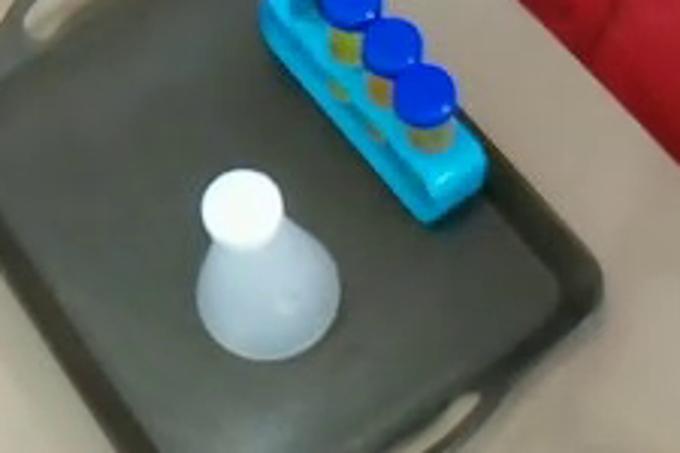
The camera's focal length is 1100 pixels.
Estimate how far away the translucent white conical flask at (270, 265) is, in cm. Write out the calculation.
Physical size ≈ 7.1 cm
Opposite edges: (204, 265), (333, 265)
Apparent size = 333 − 204 = 129 px
Depth = focal length × physical size ÷ apparent size = 1100 × 7.1 ÷ 129 = 60.5 cm
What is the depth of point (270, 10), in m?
0.68
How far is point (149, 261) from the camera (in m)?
0.67
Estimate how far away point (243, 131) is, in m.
0.70
